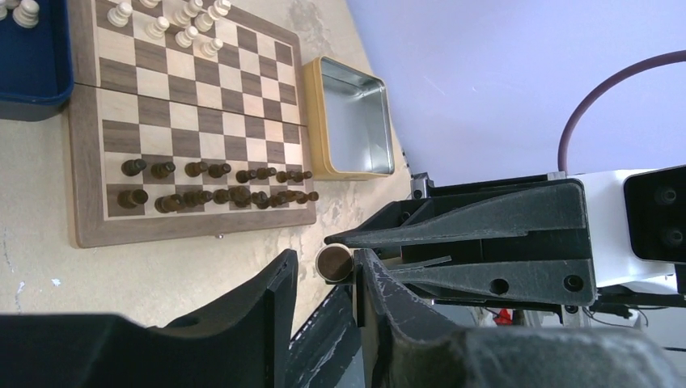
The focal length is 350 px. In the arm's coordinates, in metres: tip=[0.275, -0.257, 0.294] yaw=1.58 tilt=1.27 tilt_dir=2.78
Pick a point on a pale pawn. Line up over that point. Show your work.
Pale pawn: pixel (187, 35)
Spot straight below the gripper: (111, 274)
Gap right in the picture ≈ 0.016 m
Gap up in the picture ≈ 0.249 m
Picture right, in the arm's axes = (cos(yaw), sin(yaw)) = (cos(1.58), sin(1.58)) = (-0.009, 1.000)
Picture up, in the arm's axes = (-sin(yaw), cos(yaw)) = (-1.000, -0.009)
Move = gap right · picture right + gap up · picture up = 0.016 · (-0.009, 1.000) + 0.249 · (-1.000, -0.009) = (-0.249, 0.014) m
New position = tip + move = (0.275, -0.257) + (-0.249, 0.014) = (0.026, -0.243) m
Length of the move = √((-0.249)² + 0.014²) = 0.249 m
Lined up before moving (within 0.02 m)? 0.249 ≥ 0.02, so no
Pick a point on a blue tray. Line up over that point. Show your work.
Blue tray: pixel (36, 80)
Spot straight below the gripper: (111, 274)
Gap right in the picture ≈ -0.085 m
Gap up in the picture ≈ 0.160 m
Picture right, in the arm's axes = (cos(yaw), sin(yaw)) = (cos(1.58), sin(1.58)) = (-0.009, 1.000)
Picture up, in the arm's axes = (-sin(yaw), cos(yaw)) = (-1.000, -0.009)
Move = gap right · picture right + gap up · picture up = -0.085 · (-0.009, 1.000) + 0.160 · (-1.000, -0.009) = (-0.159, -0.086) m
New position = tip + move = (0.275, -0.257) + (-0.159, -0.086) = (0.116, -0.343) m
Length of the move = √((-0.159)² + (-0.086)²) = 0.181 m
Lined up before moving (within 0.02 m)? 0.181 ≥ 0.02, so no
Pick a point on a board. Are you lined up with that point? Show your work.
Board: pixel (179, 107)
Spot straight below the gripper: (111, 274)
Gap right in the picture ≈ 0.028 m
Gap up in the picture ≈ 0.175 m
Picture right, in the arm's axes = (cos(yaw), sin(yaw)) = (cos(1.58), sin(1.58)) = (-0.009, 1.000)
Picture up, in the arm's axes = (-sin(yaw), cos(yaw)) = (-1.000, -0.009)
Move = gap right · picture right + gap up · picture up = 0.028 · (-0.009, 1.000) + 0.175 · (-1.000, -0.009) = (-0.175, 0.026) m
New position = tip + move = (0.275, -0.257) + (-0.175, 0.026) = (0.100, -0.231) m
Length of the move = √((-0.175)² + 0.026²) = 0.177 m
Lined up (within 0.02 m)? 0.177 ≥ 0.02, so no
